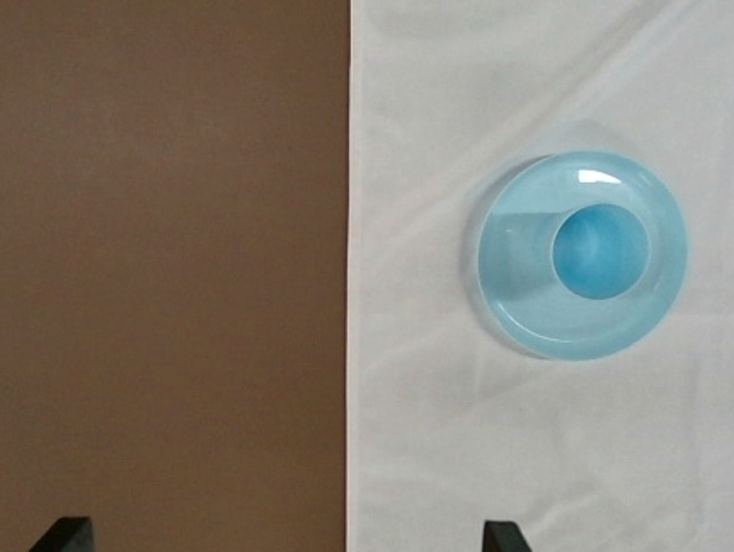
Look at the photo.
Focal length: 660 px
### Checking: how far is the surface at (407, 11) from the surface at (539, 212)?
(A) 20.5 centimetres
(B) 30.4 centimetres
(A)

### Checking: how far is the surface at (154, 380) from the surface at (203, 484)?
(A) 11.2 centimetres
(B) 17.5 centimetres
(A)

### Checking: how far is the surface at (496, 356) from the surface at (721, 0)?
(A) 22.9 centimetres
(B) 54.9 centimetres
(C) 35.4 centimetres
(C)

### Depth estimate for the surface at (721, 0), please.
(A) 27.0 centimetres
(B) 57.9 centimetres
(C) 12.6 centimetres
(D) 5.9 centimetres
(B)

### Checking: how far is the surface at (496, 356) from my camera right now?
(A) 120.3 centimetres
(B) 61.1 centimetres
(B)

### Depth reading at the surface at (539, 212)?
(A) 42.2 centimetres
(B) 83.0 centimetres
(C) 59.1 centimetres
(C)

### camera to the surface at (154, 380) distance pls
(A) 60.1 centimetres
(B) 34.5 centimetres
(A)

